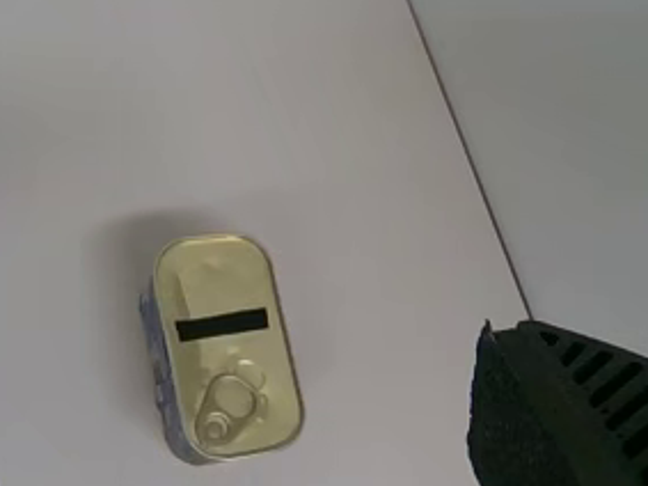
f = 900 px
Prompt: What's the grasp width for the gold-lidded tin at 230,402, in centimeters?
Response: Roughly 6.0 cm

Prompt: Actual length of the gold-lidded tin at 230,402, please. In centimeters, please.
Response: Roughly 9.9 cm

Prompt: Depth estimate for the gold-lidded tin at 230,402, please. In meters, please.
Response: Roughly 0.393 m

